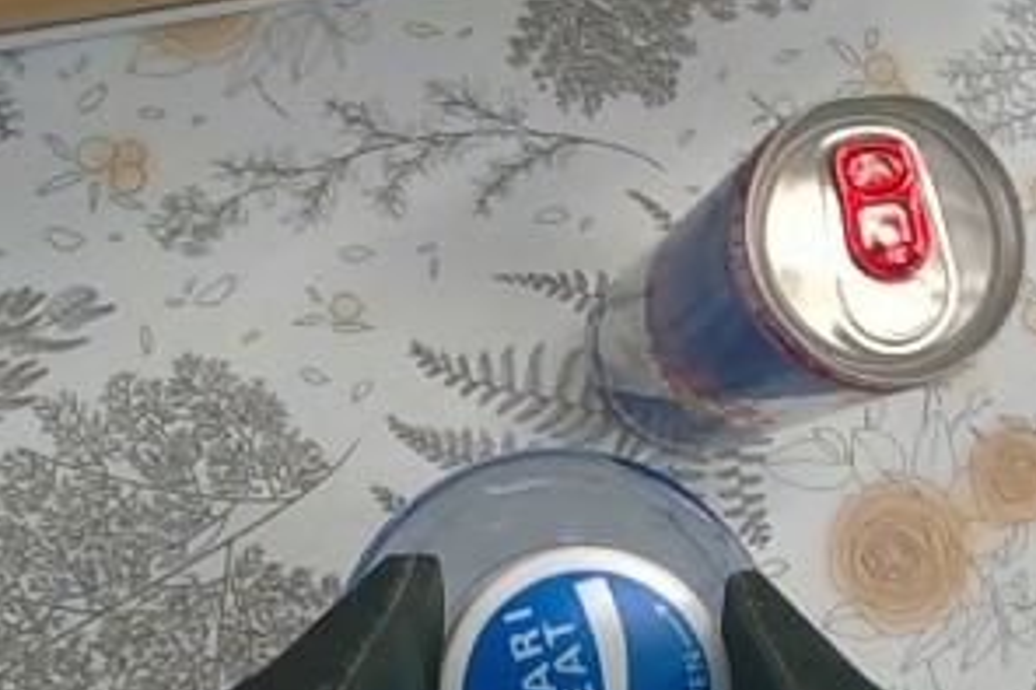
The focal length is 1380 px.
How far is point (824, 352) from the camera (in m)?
0.231
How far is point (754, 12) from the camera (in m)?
0.378
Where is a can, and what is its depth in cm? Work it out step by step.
Position in the image: (848, 260)
Edge pixels: (766, 142), (839, 405)
Size in the image = √((839 − 766)² + (405 − 142)²) = 273 px
Actual size ≈ 4.7 cm
Distance = focal length × actual size / size in the image = 1380 × 4.7 / 273 = 23.8 cm
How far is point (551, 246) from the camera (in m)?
0.360
